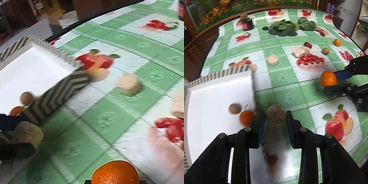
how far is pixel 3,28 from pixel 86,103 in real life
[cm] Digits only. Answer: 400.1
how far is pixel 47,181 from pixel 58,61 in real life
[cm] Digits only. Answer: 19.8
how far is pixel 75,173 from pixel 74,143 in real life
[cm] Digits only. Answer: 3.6
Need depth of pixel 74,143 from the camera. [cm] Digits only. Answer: 18.7
